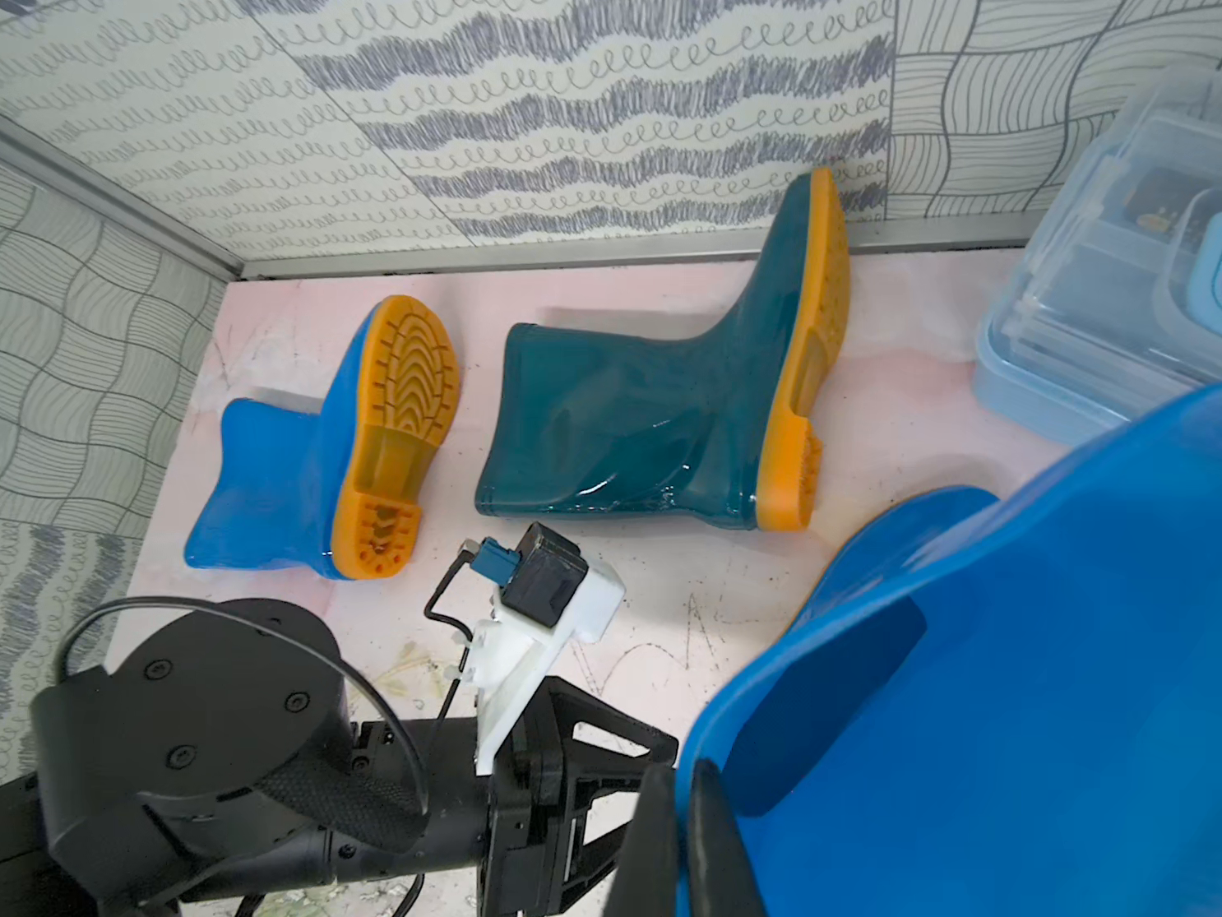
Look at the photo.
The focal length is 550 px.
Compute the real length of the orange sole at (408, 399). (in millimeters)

228mm.

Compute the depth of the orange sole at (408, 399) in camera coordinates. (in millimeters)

482mm.

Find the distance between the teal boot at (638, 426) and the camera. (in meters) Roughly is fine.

0.41m.

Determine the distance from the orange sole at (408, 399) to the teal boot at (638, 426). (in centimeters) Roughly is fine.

22cm.

